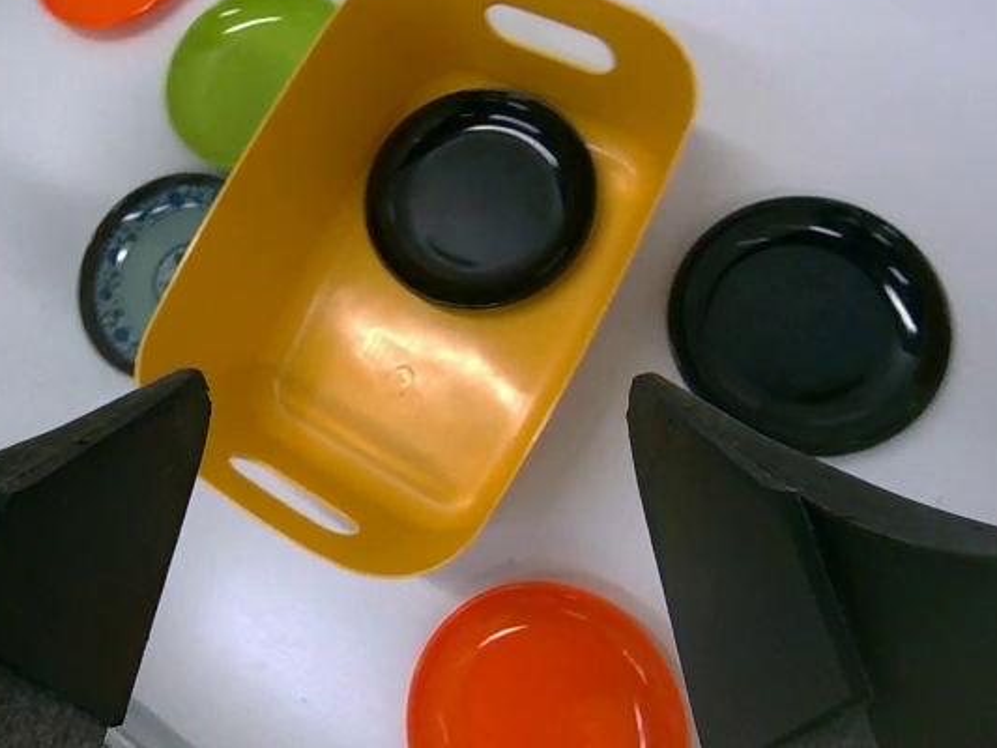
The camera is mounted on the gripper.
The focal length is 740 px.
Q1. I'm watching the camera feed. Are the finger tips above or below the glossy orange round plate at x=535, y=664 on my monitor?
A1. Above.

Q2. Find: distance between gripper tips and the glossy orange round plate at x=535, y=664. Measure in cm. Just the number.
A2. 32.3

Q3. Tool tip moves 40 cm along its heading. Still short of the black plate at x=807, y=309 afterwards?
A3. No.

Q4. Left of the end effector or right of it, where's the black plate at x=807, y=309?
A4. right

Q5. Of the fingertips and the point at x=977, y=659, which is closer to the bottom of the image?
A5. The point at x=977, y=659.

